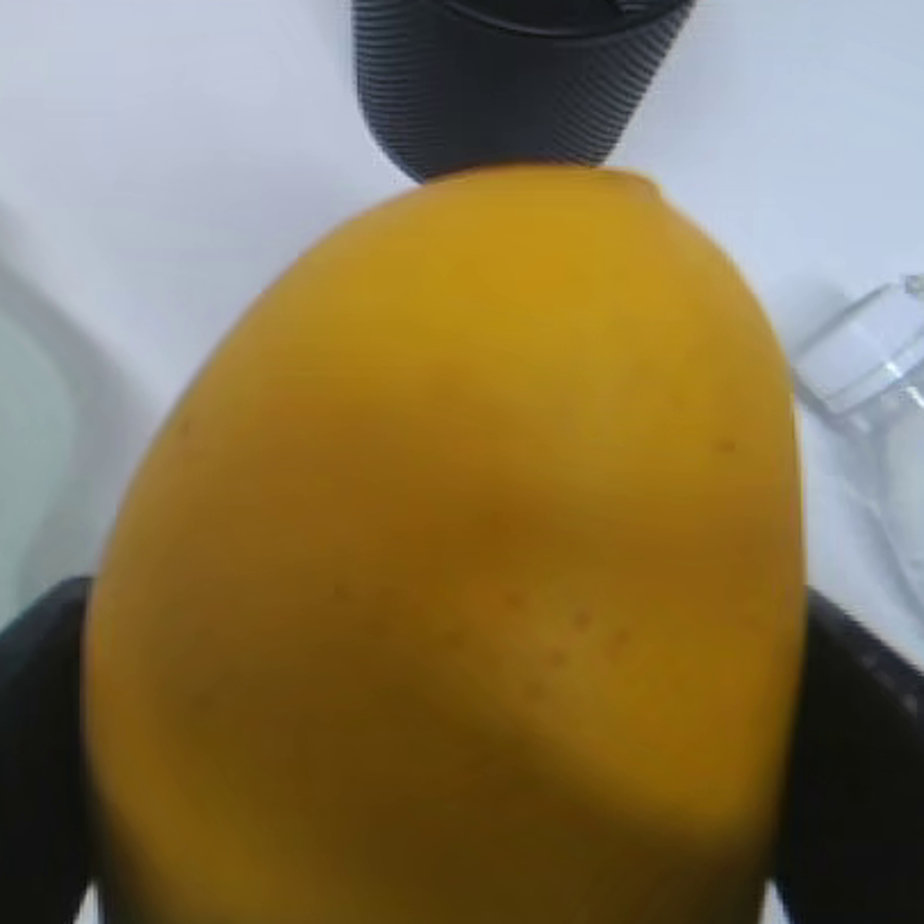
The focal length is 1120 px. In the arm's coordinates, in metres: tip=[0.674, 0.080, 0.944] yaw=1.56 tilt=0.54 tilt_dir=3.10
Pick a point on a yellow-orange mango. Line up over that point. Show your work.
Yellow-orange mango: at (454, 586)
Going straight down, the gripper lands at: (429, 657)
Gap right in the image ≈ 0.000 m
Gap up in the image ≈ 0.009 m
Image right, in the arm's axes = (cos(yaw), sin(yaw)) = (cos(1.56), sin(1.56)) = (0.011, 1.000)
Image up, in the arm's axes = (-sin(yaw), cos(yaw)) = (-1.000, 0.011)
Move = gap right × image right + gap up × image up = 0.000 × (0.011, 1.000) + 0.009 × (-1.000, 0.011) = (-0.009, 0.000) m
New position = tip + move = (0.674, 0.080) + (-0.009, 0.000) = (0.665, 0.080) m
Length of the move = √((-0.009)² + 0.000²) = 0.009 m
Lined up to begin with (within 0.02 m)? 0.009 < 0.02, so yes
